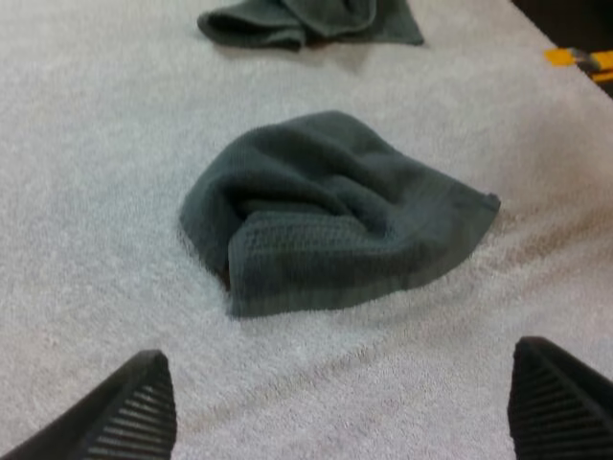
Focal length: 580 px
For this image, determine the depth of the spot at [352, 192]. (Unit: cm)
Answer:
About 49.6 cm.
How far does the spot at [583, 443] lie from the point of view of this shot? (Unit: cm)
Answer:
It's 8.2 cm away.
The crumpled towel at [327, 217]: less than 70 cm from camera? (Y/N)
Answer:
Y.
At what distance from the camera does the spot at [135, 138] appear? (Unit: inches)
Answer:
Close to 19.6 in.
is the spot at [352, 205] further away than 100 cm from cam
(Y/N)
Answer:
N.
